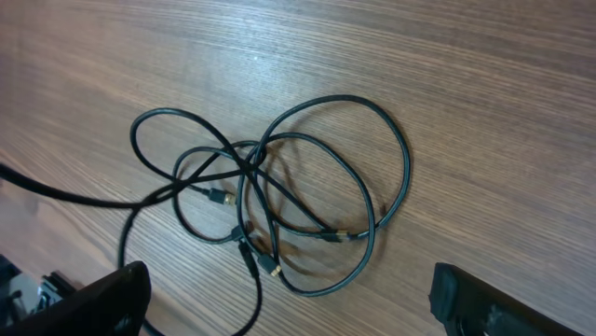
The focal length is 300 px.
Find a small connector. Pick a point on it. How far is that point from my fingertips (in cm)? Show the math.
Where the fingertips would meet: at (294, 278), depth ≈ 9.5 cm
Small connector: at (267, 262), depth ≈ 33.7 cm
Forward = object depth − fingertip depth = 33.7 − 9.5 = 24.2 cm
Right of the fingertips ≈ -3.0 cm
Down from the fingertips ≈ 7.1 cm
Total distance = √(forward² + right² + down²) = √(24.2² + (-3.0)² + 7.1²) = 25.4 cm
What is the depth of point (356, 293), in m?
0.31
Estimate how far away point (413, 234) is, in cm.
27.8
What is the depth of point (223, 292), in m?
0.38
